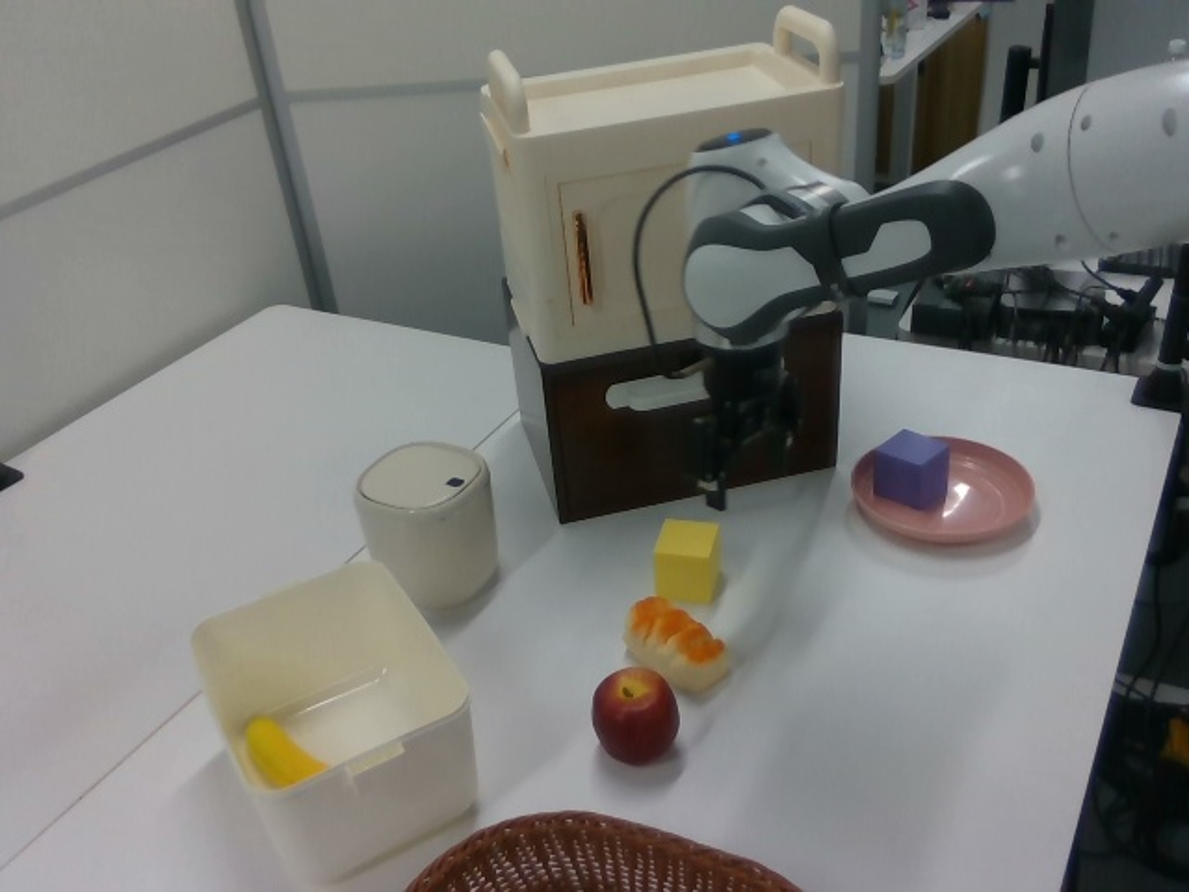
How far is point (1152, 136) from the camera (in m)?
0.647
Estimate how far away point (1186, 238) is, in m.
0.684
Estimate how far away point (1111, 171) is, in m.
0.667
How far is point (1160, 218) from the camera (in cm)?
66.6
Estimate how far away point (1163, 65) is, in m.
0.668
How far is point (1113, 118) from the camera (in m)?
0.665
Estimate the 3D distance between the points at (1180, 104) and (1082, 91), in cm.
7.3
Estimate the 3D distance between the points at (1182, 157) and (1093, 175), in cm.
5.1
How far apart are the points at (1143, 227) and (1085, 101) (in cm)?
8.5
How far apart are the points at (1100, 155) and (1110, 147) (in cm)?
0.6
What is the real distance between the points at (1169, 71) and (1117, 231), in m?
0.093
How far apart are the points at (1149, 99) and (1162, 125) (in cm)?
2.0
